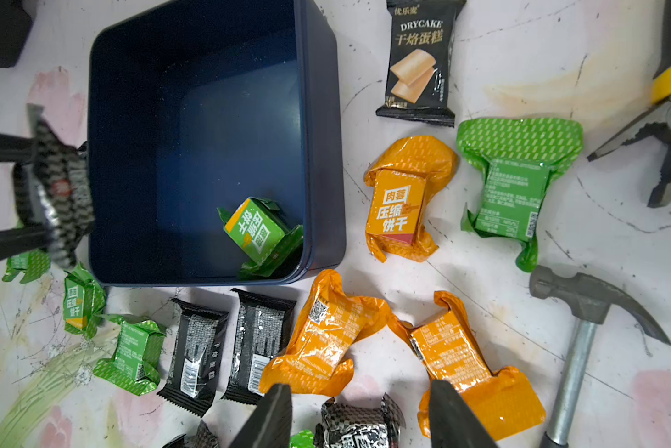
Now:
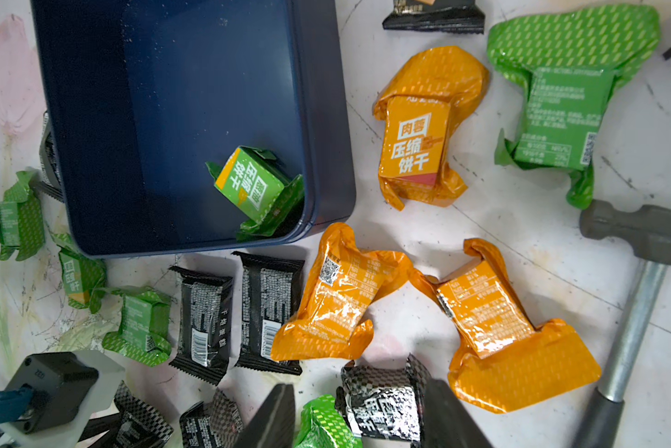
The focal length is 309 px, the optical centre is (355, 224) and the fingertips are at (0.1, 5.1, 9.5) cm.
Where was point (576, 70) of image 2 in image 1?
[521, 163]
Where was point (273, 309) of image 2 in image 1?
[264, 345]
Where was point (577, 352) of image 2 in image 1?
[527, 397]
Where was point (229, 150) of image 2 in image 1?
[239, 199]
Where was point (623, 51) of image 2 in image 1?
[557, 152]
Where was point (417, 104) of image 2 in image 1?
[400, 177]
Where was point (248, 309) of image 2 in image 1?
[240, 343]
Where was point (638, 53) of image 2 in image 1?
[567, 155]
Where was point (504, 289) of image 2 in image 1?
[466, 337]
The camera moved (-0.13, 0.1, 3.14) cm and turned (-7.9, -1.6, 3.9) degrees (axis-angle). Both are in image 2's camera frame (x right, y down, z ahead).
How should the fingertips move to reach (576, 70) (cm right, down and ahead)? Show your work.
Match in image 1: (521, 163)
Lens distortion: small
With the camera's turn undone = (521, 163) rotated by (7.9, 1.6, -3.9) degrees = (533, 104)
Disparity in x = 533 - 576 = -43 px
Pixels from centre = 533 - 355 = 178 px
Depth = (focal length * move right - pixels from centre * move ahead) / disparity = (309 * (-0.13) - 178 * 3.14) / (-43) = (-40.17 - 558.92) / (-43) = -599.09 / (-43) = 13.9 cm
Right of the camera ≈ 9.9 cm
Down from the camera ≈ -6.5 cm
From the fingertips = (right, down, depth) - fingertips = (9.9, -6.5, 13.9) - (0.1, 5.1, 9.5) = (9.8, -11.6, 4.4) cm
If I closed now, would that point be between the fingertips? no
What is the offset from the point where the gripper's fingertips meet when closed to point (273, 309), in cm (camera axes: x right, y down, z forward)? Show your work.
Match in image 1: (264, 345)
Lens distortion: small, but non-square pixels can throw off triangulation
Depth ≈ 21.1 cm
Right of the camera ≈ -5.6 cm
Down from the camera ≈ 5.4 cm
From the fingertips = (right, down, depth) - fingertips = (-5.6, 5.4, 21.1) - (0.1, 5.1, 9.5) = (-5.7, 0.3, 11.6) cm
If I closed now, would that point be between the fingertips? no
